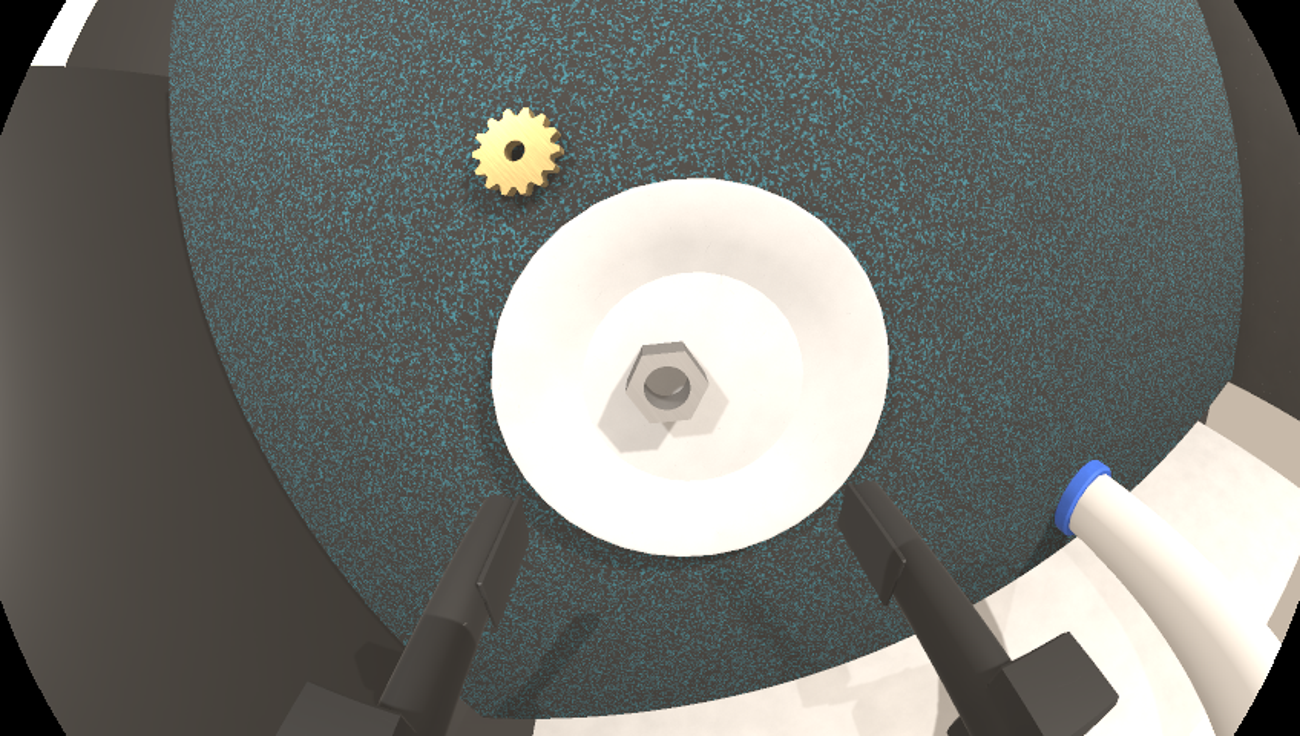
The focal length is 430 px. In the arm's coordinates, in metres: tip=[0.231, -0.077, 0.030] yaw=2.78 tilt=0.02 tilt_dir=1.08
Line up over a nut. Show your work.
Nut: pixel (672, 402)
Going straight down, the gripper lands at: (670, 379)
Offset right in the picture ≈ 0.000 m
Offset up in the picture ≈ -0.009 m
Picture right, in the arm's axes = (cos(yaw), sin(yaw)) = (cos(2.78), sin(2.78)) = (-0.935, 0.354)
Picture up, in the arm's axes = (-sin(yaw), cos(yaw)) = (-0.354, -0.935)
Move = offset right · picture right + offset up · picture up = 0.000 · (-0.935, 0.354) + (-0.009) · (-0.354, -0.935) = (0.003, 0.008) m
New position = tip + move = (0.231, -0.077) + (0.003, 0.008) = (0.234, -0.069) m
Length of the move = √(0.003² + 0.008²) = 0.009 m
Lined up to begin with (within 0.02 m)? 0.009 < 0.02, so yes
